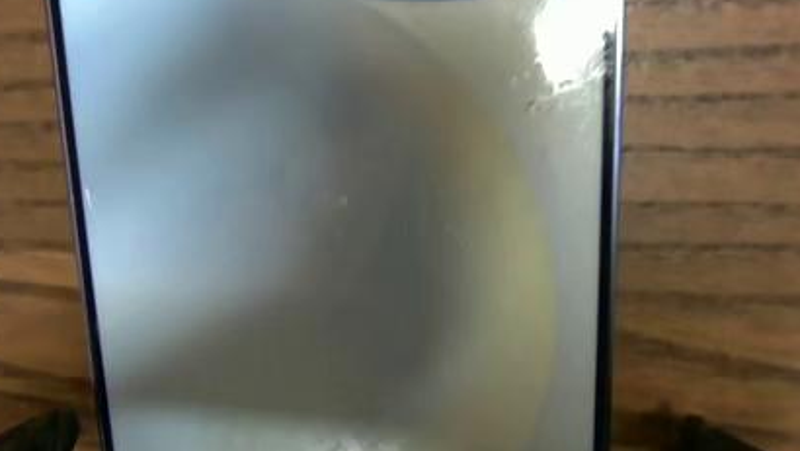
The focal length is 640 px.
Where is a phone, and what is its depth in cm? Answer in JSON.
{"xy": [336, 36], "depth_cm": 8.8}
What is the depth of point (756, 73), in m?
0.088
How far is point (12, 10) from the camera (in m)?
0.092
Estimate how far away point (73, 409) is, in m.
0.104
